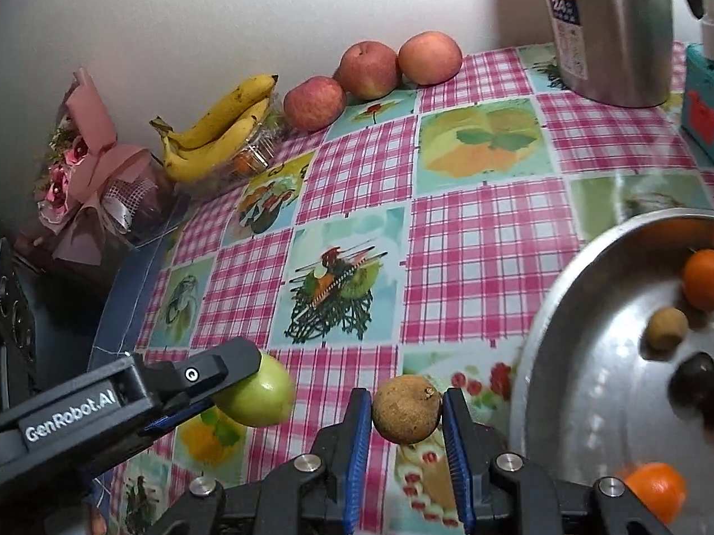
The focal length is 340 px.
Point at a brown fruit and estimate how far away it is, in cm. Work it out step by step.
Pixel: (405, 401)
Edges: (404, 444), (408, 375)
Size in the image = sqrt((408 - 404)^2 + (444 - 375)^2) = 69 px
Actual size ≈ 2.7 cm
Depth = focal length * actual size / size in the image = 340 * 2.7 / 69 = 13.3 cm
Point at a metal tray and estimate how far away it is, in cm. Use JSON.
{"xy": [592, 409], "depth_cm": 16.2}
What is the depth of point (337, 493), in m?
0.07
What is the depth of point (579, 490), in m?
0.06
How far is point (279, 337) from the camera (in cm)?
27.3
